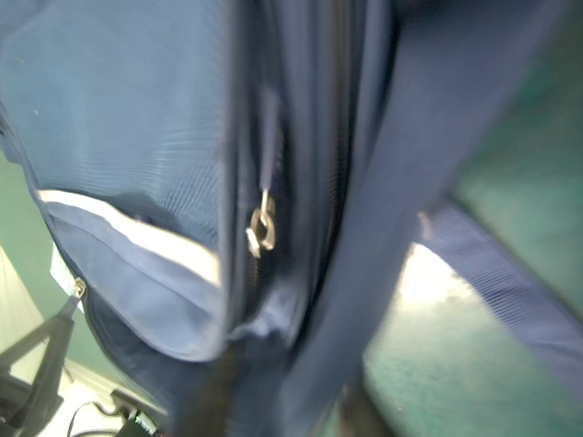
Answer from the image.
| depth of the spot at column 561, row 238 | 12 centimetres |
| measured depth of the spot at column 528, row 148 | 11 centimetres |
| the spot at column 27, row 63 observed depth | 11 centimetres |
| the spot at column 122, row 51 depth estimate | 8 centimetres |
| the spot at column 20, row 282 camera range | 45 centimetres |
| measured depth of the spot at column 505, row 173 | 11 centimetres |
| the spot at column 125, row 77 depth estimate | 9 centimetres |
| est. distance the spot at column 122, row 51 to the spot at column 505, row 173 | 16 centimetres |
